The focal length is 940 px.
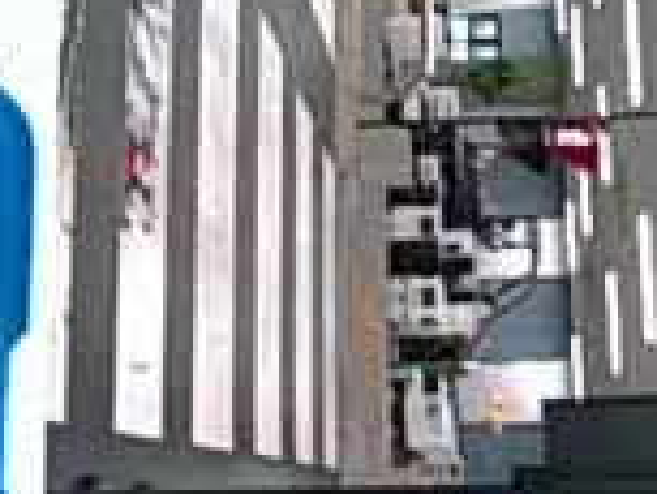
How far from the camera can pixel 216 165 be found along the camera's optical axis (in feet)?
12.829

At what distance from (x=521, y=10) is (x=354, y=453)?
3816 mm

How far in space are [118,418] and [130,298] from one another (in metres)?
0.385

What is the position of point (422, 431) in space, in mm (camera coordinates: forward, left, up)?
(9648, -989, -1946)

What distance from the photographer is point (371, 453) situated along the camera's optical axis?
740.7 centimetres

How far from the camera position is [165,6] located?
132.74 inches

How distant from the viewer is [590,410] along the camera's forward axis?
170.3 centimetres

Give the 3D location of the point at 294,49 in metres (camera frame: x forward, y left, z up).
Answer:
(5.636, 0.202, 1.146)

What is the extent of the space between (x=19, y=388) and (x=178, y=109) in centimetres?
291.0

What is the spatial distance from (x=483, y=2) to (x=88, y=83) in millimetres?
5748

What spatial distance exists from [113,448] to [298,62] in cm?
359.9

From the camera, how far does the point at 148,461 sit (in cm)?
294.8

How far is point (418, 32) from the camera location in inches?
311.05

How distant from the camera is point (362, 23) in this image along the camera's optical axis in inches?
309.62

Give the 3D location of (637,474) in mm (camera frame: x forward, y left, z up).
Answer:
(1597, -541, -399)

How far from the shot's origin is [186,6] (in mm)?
3633

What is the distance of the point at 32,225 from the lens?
1.636 feet

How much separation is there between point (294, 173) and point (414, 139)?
270.9cm
